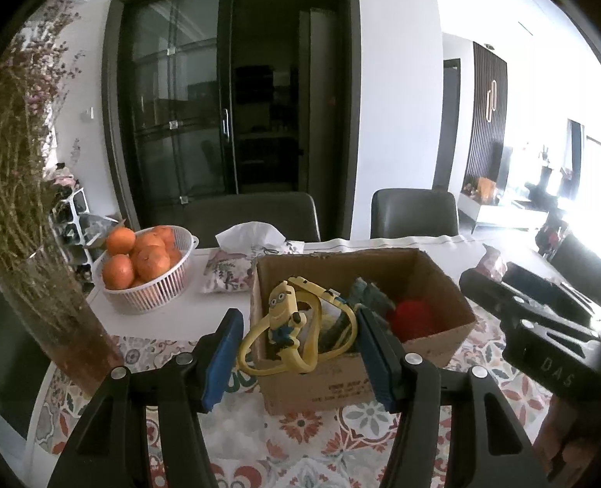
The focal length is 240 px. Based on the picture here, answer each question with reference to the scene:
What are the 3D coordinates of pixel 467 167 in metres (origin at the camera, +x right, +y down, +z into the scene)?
(1.965, -0.922, 2.195)

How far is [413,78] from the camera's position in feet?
3.534

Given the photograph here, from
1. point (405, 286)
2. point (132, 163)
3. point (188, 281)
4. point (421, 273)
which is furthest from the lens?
point (132, 163)

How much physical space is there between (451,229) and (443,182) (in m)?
2.496

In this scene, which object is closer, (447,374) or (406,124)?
(447,374)

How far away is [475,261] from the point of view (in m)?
0.543

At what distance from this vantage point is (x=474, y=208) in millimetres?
2094

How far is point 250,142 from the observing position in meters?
1.404

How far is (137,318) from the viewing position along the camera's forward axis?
1.217ft

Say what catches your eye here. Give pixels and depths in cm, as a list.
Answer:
- floral tissue pouch [239, 268]: 43.4 cm
- patterned tablecloth [320, 454]: 20.0 cm
- red fluffy ball [413, 319]: 25.2 cm
- open cardboard box [437, 350]: 20.1 cm

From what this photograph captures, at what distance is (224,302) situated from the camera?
0.427 m

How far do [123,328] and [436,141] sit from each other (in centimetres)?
179.0

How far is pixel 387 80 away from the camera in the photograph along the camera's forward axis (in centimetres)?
108.5

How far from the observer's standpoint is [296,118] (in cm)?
139.1

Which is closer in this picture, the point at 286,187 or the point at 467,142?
the point at 286,187

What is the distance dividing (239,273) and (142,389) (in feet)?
1.242

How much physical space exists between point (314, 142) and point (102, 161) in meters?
1.434

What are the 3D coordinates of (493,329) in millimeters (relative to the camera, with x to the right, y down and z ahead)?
(388, 167, 337)
